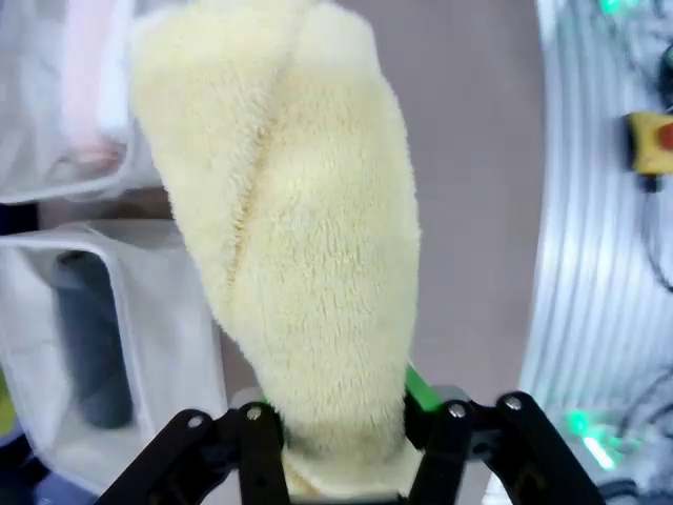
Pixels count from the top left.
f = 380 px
Input: dist the roll located at column 294, row 242 to the dark grey towel located at column 89, row 337, in inches? Roughly is fine. Answer in JSON.
Output: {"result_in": 14}
Input: dist the spot at pixel column 449, row 219 to the spot at pixel column 303, row 116, in inches? Roughly is fine. Answer in JSON.
Output: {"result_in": 10}
Input: dist the spot at pixel column 534, row 455 to the spot at pixel column 463, row 413, in inches? Roughly is fine. Answer in JSON.
Output: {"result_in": 1}
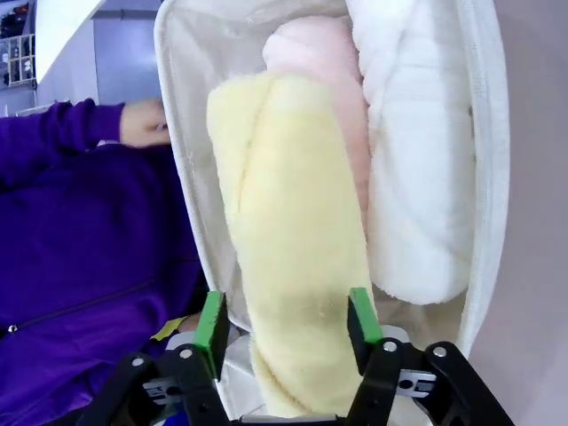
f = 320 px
Input: dist the pink towel located at column 324, row 62 to the yellow towel located at column 284, row 204, in inches? Roughly is fine. Answer in JSON.
Output: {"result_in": 4}
Input: dist the spot at pixel column 174, row 290 to the white towel located at column 417, row 177, in inches? Roughly is fine. Answer in JSON.
Output: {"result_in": 16}
Input: dist the spot at pixel column 328, row 201 to the spot at pixel column 442, row 117, in inches? Roughly is fine. Answer in JSON.
Output: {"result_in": 3}
